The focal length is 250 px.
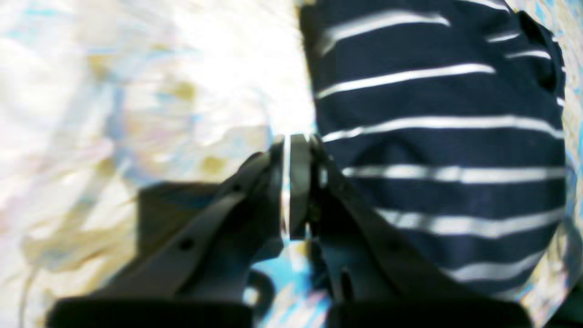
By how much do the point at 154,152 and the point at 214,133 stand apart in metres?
0.033

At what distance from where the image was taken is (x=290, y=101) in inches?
6.56

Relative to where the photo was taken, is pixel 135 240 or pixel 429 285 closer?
pixel 429 285

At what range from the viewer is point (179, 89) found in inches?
5.57

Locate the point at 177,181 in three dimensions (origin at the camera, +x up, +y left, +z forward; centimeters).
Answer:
(-1.0, 6.3, 13.8)

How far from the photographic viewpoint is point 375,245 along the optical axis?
0.209 feet

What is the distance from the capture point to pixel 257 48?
0.162 m

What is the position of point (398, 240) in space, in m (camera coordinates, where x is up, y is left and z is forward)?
(-0.020, -0.028, 0.065)

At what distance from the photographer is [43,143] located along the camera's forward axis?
11.7 centimetres

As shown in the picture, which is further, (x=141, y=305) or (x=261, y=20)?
(x=261, y=20)

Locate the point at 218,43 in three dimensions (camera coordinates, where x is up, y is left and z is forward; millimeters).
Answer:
(73, 44, 152)

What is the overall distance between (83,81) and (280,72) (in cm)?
10.6

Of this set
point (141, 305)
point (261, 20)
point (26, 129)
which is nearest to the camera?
point (141, 305)

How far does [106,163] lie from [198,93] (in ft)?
0.196

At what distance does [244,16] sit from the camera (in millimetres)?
160

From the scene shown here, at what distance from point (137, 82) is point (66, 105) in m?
0.033

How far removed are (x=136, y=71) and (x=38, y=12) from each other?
4.9 centimetres

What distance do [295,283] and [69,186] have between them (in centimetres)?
13.3

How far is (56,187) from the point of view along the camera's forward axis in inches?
4.65

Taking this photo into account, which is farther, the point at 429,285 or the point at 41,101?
the point at 41,101

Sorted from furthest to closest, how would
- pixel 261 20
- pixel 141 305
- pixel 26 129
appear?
1. pixel 261 20
2. pixel 26 129
3. pixel 141 305

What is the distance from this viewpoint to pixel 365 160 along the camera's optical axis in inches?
6.21

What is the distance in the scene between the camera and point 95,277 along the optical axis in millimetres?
121
